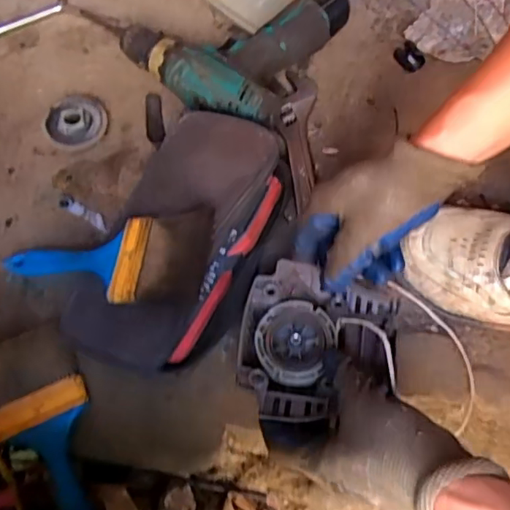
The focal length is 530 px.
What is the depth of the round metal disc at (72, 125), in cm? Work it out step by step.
Endpoints: (44, 121), (108, 121)
True size ≈ 6.5 cm
Size in pixels = 108 - 44 = 64 px
Distance from the camera = focal length · true size / size in pixels = 530 · 6.5 / 64 = 53.8 cm
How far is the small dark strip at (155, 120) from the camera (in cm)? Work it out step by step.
Endpoints: (150, 92), (158, 148)
True size ≈ 5.8 cm
Size in pixels = √((158 - 150)² + (148 - 92)²) = 57 px
Distance from the camera = focal length · true size / size in pixels = 530 · 5.8 / 57 = 53.9 cm
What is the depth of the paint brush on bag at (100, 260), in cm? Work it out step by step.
Endpoints: (2, 266), (153, 221)
True size ≈ 13.2 cm
Size in pixels = √((153 - 2)² + (266 - 221)²) = 158 px
Distance from the camera = focal length · true size / size in pixels = 530 · 13.2 / 158 = 44.3 cm
